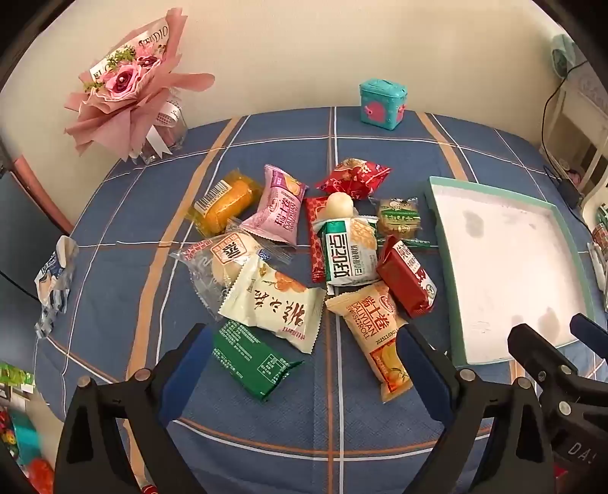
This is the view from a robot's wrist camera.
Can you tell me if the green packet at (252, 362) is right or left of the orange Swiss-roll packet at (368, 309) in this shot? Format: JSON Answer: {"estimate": "left"}
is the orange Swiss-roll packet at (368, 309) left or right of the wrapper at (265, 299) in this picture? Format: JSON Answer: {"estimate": "right"}
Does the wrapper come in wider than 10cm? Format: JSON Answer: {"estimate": false}
